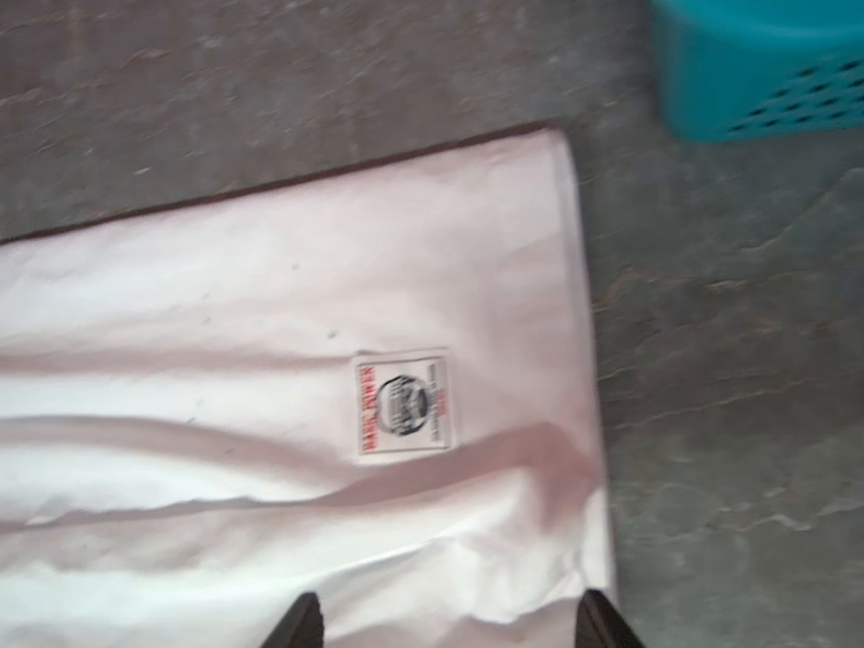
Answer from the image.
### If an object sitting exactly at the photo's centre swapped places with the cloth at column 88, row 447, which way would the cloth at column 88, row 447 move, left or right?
Right

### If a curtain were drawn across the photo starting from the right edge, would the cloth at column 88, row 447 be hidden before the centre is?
No

